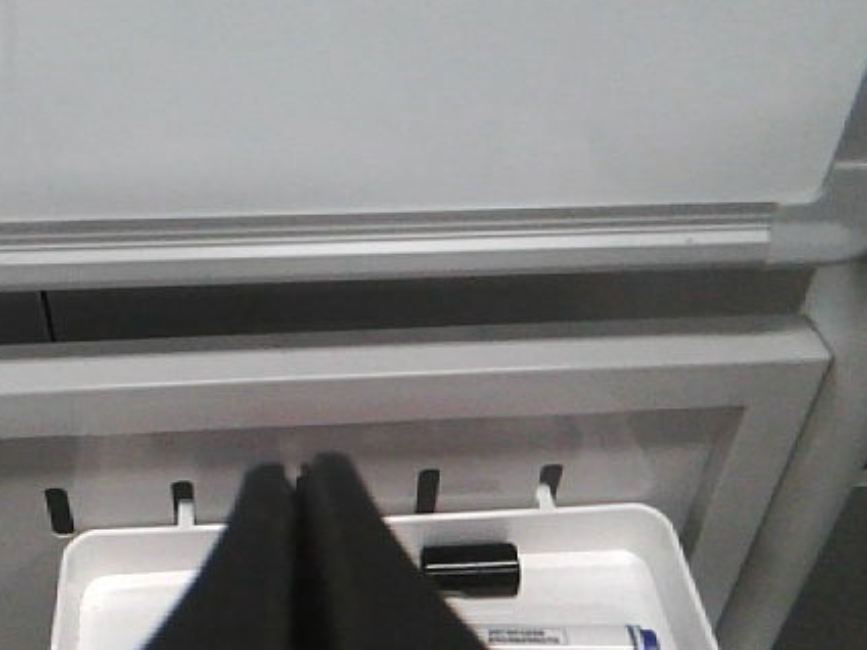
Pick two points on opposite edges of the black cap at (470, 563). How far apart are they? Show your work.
Physical size ≈ 1.7 cm
Edge pixels: (470, 544), (470, 595)
Size in the image = 595 - 544 = 51 px
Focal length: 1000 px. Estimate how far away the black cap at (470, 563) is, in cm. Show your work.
Distance = focal length · physical size / size in the image = 1000 · 1.7 / 51 = 33.3 cm
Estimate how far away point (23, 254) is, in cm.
25.2
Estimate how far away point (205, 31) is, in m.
0.23
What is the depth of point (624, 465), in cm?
34.1
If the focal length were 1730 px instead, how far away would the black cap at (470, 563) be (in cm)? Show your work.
Distance = focal length · physical size / size in the image = 1730 · 1.7 / 51 = 57.7 cm
